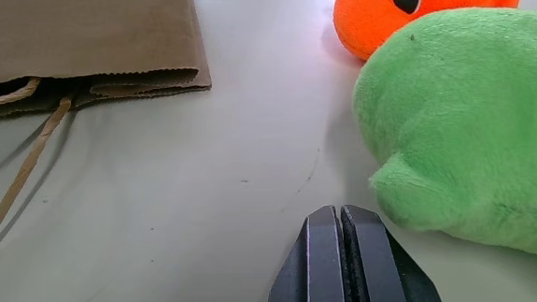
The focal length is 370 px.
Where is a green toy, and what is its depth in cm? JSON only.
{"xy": [486, 133], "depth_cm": 9.1}
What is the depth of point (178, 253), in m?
0.11
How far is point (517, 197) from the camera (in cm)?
9.0
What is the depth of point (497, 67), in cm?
9.6
